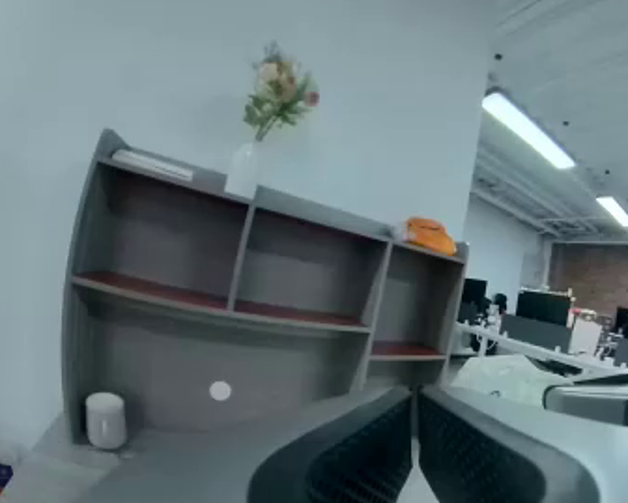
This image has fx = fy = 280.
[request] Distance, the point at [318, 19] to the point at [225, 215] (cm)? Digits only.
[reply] 62.2
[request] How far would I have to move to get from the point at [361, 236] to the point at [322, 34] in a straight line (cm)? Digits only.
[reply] 60.9
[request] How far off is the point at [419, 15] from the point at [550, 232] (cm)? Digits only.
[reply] 429.4
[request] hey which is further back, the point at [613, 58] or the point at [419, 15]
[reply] point at [613, 58]
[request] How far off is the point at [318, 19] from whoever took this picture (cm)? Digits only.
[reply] 71.5
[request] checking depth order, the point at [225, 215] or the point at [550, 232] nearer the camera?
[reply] point at [225, 215]
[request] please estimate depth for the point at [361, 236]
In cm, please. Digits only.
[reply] 64.2
